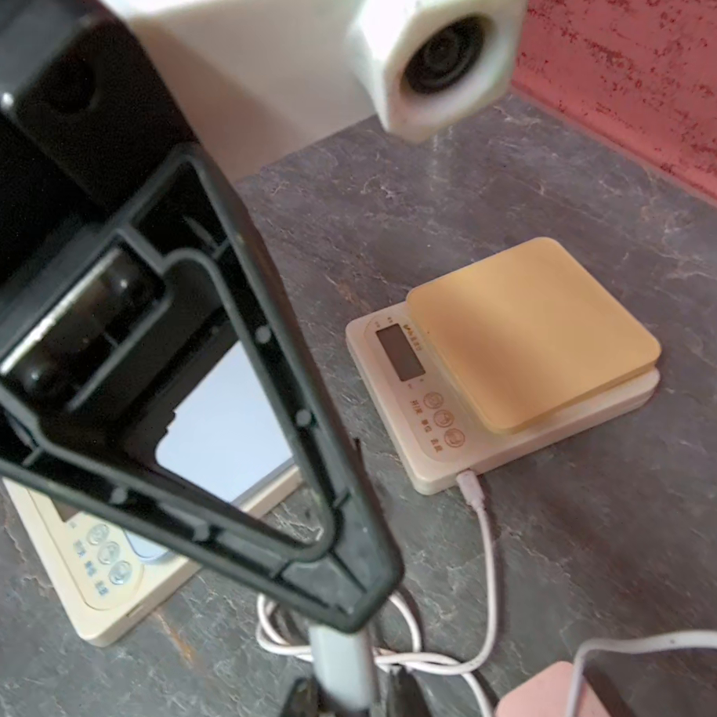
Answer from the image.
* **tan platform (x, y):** (531, 332)
